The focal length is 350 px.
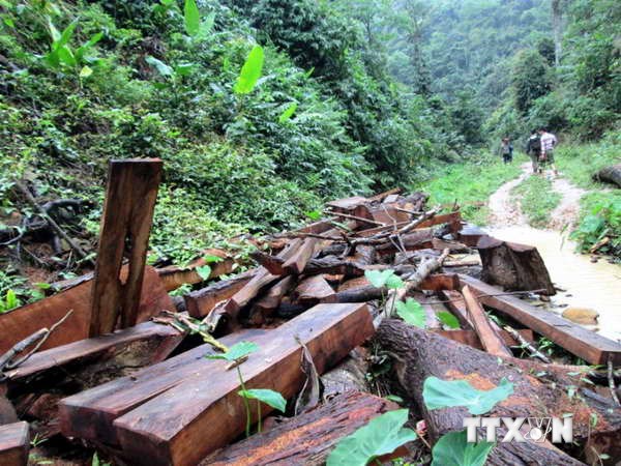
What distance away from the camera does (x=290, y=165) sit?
7055mm

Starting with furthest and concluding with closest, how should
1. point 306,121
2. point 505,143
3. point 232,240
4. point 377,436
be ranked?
1. point 505,143
2. point 306,121
3. point 232,240
4. point 377,436

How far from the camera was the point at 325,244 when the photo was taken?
12.0 feet

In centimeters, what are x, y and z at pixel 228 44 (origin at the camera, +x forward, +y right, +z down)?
(830, -197, -452)

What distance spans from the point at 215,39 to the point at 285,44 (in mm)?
4262

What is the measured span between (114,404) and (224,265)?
191cm

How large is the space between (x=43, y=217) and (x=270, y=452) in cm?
320

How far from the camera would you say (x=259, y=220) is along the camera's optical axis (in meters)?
4.90

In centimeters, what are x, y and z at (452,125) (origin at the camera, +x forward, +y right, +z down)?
(2552, 1046, -788)

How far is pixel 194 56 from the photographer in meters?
7.50

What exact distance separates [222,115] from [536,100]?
68.7 feet

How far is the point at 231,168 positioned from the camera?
16.8 feet

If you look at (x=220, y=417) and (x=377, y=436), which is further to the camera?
(x=220, y=417)

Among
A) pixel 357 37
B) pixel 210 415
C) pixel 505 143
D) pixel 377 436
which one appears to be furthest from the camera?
pixel 505 143

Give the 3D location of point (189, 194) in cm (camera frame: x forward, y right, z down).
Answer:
(459, -159, -51)

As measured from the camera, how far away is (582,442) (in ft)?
3.88

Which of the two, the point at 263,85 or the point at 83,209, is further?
the point at 263,85

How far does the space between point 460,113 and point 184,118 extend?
24.7 metres

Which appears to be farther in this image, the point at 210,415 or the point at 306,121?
the point at 306,121

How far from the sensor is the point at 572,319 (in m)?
2.89

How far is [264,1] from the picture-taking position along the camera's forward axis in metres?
11.6

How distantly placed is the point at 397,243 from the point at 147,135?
368 centimetres

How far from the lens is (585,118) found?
51.0 feet
